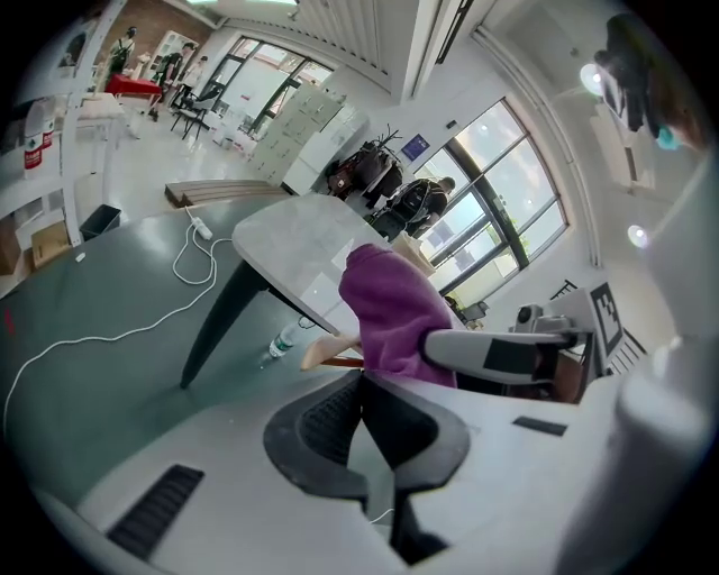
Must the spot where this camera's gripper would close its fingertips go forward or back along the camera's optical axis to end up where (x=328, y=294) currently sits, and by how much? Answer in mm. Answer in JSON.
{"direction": "forward", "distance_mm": 95}

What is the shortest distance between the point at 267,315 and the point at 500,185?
4.513 meters

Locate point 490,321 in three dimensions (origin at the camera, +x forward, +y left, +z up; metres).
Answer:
(3.660, -3.364, -0.902)

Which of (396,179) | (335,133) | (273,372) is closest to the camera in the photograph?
(273,372)

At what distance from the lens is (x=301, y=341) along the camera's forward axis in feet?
3.306

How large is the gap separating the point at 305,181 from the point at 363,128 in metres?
1.282

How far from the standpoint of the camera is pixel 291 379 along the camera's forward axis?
801 mm

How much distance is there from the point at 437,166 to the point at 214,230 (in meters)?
3.676

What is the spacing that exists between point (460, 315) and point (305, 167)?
3.995 meters

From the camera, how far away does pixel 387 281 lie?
0.437 ft

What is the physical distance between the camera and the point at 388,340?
125 millimetres

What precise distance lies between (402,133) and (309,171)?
1.732 m

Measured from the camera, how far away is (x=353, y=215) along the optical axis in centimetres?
63.1

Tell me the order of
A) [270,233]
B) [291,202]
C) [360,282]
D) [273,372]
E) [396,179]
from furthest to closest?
[396,179] > [273,372] > [291,202] > [270,233] > [360,282]

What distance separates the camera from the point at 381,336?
0.423 feet

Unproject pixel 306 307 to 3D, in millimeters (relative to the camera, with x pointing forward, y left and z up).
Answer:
(169, 53, -21)

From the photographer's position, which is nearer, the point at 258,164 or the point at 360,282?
the point at 360,282

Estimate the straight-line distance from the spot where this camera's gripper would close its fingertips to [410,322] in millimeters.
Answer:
44

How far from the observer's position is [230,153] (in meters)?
2.324

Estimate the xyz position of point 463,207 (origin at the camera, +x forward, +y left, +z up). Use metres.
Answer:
(3.017, -2.178, 1.648)

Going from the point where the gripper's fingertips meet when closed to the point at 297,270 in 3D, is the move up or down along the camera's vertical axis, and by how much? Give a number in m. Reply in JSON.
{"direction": "up", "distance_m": 0.073}

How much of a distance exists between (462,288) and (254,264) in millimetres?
4491

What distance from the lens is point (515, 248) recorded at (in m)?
3.090

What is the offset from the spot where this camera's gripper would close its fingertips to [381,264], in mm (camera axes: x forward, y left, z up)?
(27, -11, 71)

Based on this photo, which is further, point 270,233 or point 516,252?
point 516,252

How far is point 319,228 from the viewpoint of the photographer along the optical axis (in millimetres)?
315
